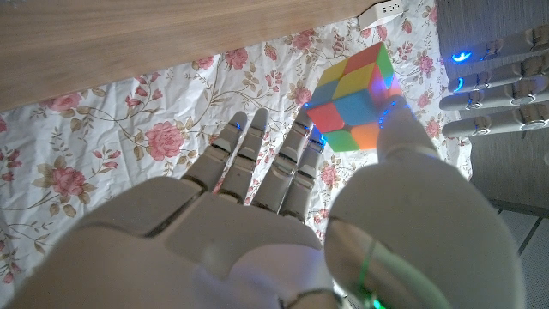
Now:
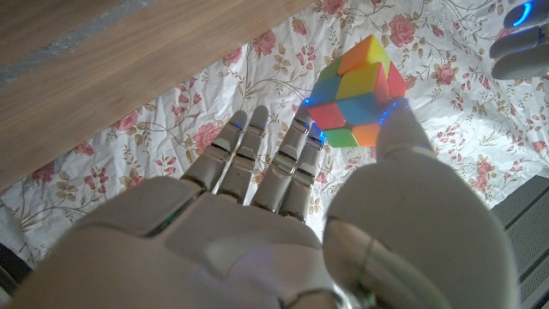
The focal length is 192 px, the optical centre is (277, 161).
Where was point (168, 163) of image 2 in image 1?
[110, 157]
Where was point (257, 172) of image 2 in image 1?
hidden
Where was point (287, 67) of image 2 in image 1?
[256, 85]
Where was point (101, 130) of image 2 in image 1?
[25, 105]
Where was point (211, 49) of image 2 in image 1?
[182, 49]
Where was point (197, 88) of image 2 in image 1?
[159, 84]
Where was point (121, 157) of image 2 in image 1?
[46, 141]
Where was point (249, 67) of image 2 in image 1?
[218, 76]
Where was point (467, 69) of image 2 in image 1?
hidden
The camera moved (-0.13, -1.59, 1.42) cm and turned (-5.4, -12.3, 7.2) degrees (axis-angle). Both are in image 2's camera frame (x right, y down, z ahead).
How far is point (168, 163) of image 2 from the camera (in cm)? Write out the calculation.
Same point in image 1: (110, 157)
Lens distortion: small
Without the rotation = (110, 157) rotated by (5.4, 12.3, -7.2) degrees = (171, 156)
Shift in y = 156 − 163 = -7 px, too small to triangulate
Estimated depth ≈ 47.5 cm
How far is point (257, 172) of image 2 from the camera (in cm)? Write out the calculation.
Same point in image 1: hidden, so can't triangulate
Estimated depth ≈ 52.4 cm
